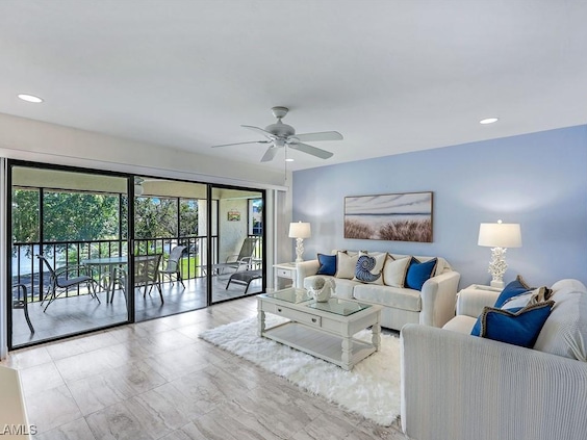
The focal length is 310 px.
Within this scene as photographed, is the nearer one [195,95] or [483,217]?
[195,95]

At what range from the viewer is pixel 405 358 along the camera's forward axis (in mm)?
1880

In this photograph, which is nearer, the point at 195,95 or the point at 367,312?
the point at 195,95

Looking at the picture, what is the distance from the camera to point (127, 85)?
90.9 inches

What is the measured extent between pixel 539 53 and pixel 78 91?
3218 mm

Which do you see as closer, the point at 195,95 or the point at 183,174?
the point at 195,95

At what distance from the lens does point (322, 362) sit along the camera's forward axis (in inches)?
112

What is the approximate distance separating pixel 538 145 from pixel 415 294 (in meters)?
2.17

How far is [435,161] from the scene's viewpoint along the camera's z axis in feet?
13.7

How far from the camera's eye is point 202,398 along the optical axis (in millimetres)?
2329

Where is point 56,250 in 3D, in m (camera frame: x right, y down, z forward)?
(-2.98, 0.38, 3.89)

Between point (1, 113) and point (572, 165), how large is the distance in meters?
5.71

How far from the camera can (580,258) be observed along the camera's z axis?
318cm

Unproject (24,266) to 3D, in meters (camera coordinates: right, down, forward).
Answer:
(-3.17, 0.55, 3.64)

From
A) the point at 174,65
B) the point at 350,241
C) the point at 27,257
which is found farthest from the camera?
the point at 350,241

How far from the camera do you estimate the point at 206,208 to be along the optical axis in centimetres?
500

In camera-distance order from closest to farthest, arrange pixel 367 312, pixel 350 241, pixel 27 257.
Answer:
pixel 367 312 → pixel 27 257 → pixel 350 241

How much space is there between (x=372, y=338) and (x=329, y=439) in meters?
1.46

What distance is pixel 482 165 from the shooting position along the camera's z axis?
3.77 meters

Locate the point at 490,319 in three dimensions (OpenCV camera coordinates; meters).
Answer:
(1.11, 0.56, 1.71)

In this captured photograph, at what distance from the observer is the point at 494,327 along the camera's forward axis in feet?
5.55

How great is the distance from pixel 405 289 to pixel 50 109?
415cm

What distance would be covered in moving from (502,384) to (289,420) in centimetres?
132
